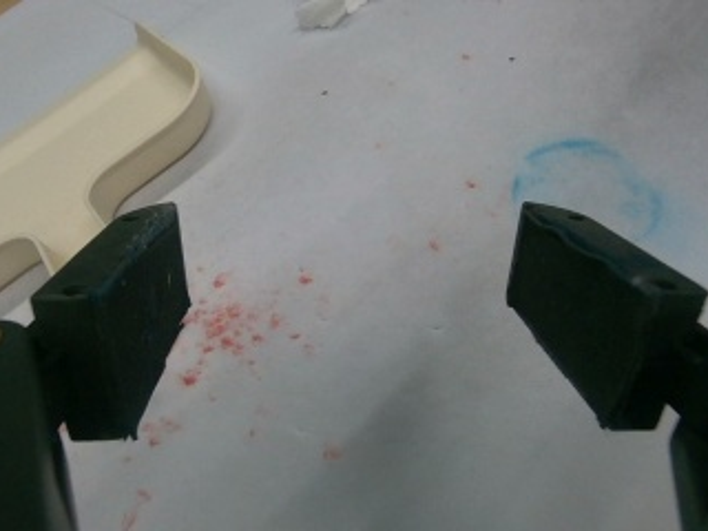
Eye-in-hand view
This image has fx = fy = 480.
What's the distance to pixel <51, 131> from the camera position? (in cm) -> 24.2
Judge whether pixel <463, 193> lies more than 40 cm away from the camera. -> No.
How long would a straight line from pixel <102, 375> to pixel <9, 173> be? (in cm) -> 21.7
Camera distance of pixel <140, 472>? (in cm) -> 14.1
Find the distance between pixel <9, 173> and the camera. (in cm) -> 23.0
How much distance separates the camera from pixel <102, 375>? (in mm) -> 72
